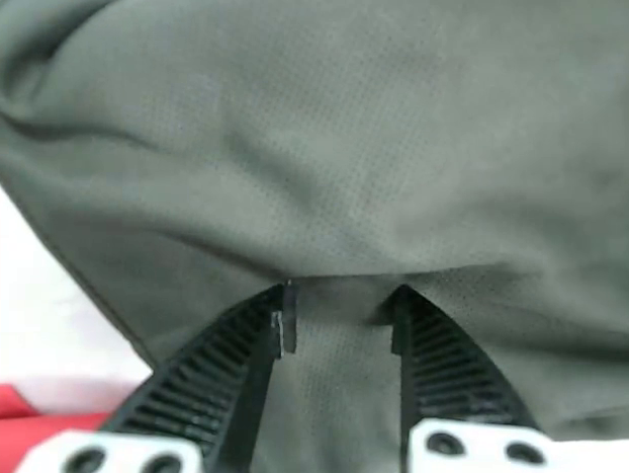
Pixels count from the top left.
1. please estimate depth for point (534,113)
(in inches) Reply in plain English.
Somewhere near 5 inches.
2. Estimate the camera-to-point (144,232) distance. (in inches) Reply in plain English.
About 5 inches.
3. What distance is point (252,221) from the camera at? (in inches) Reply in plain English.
5 inches, roughly.
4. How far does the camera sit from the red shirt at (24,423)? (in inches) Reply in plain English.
Estimated at 5 inches.
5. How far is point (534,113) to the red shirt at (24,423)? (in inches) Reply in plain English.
roughly 6 inches
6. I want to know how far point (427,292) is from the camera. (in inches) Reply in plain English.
I'd say 5 inches.
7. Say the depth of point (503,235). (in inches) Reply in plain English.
Looks like 5 inches.
